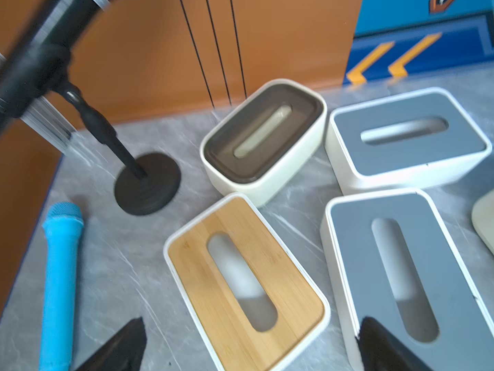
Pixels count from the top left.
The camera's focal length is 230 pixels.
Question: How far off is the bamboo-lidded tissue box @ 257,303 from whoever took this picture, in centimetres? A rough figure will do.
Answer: 25 centimetres

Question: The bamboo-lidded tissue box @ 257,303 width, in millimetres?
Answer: 127 millimetres

